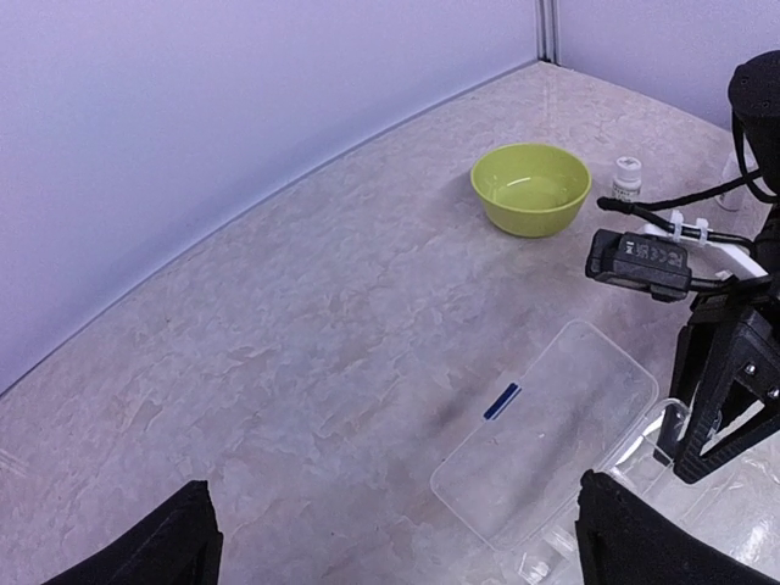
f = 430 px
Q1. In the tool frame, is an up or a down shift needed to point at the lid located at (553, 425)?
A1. down

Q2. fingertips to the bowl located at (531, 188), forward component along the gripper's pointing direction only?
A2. 0.352m

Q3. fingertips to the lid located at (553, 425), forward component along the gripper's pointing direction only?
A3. 0.141m

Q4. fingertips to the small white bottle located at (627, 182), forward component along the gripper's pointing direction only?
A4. 0.309m

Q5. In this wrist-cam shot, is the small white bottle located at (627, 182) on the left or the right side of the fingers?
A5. right

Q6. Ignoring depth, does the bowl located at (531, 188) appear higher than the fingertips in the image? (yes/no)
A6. yes

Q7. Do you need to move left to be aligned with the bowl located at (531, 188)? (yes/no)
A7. no

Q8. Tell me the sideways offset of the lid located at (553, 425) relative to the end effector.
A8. right: 0.111m

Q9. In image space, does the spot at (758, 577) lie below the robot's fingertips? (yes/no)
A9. yes

